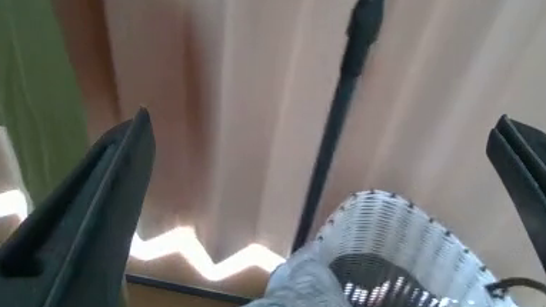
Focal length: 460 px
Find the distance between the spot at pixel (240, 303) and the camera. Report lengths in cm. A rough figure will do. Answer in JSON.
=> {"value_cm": 105}
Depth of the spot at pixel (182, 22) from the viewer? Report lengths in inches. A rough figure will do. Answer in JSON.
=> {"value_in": 29}
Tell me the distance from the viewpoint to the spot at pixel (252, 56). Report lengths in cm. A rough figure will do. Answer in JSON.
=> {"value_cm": 78}
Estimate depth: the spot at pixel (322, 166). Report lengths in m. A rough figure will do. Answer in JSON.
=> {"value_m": 0.83}
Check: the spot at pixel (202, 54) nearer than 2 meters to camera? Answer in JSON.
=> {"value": true}
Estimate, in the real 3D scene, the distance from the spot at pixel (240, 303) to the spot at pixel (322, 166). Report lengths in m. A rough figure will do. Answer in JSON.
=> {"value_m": 0.42}
